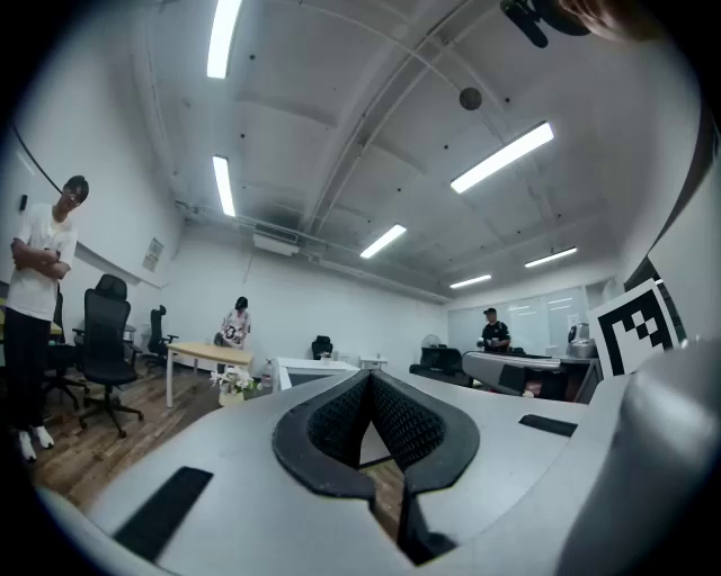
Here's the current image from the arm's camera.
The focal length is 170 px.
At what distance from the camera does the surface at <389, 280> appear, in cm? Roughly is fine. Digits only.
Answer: 455
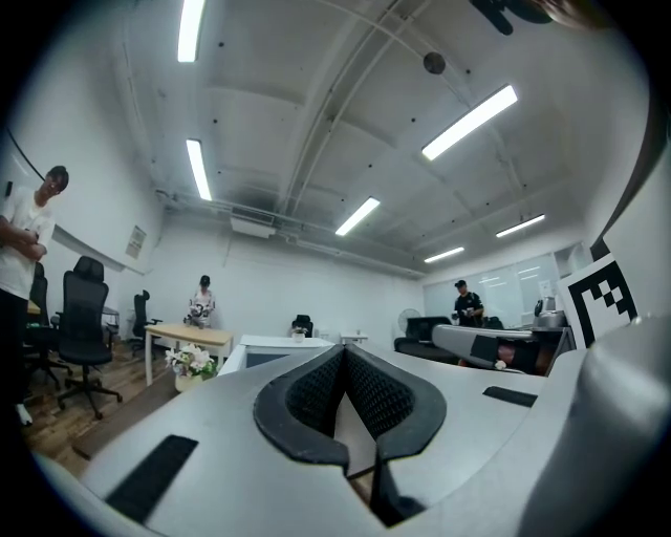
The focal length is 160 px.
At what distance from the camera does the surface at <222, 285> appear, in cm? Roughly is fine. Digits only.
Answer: 309
